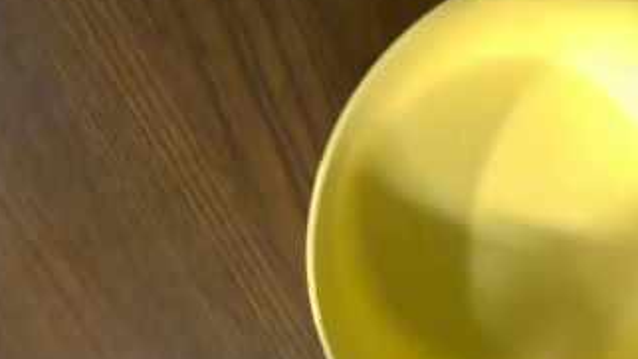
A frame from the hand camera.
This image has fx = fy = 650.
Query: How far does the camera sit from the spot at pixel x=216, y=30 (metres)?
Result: I'd estimate 0.173 metres.
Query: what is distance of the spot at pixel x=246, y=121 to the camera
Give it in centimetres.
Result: 17.6 centimetres, roughly.
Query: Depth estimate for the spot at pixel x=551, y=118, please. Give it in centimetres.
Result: Somewhere near 17.7 centimetres.
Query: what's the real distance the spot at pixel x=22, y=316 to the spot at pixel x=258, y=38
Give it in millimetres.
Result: Approximately 99 millimetres.
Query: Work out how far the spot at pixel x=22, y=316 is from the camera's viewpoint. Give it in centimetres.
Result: Roughly 17.9 centimetres from the viewpoint.
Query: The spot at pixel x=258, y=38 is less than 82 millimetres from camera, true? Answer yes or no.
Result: no
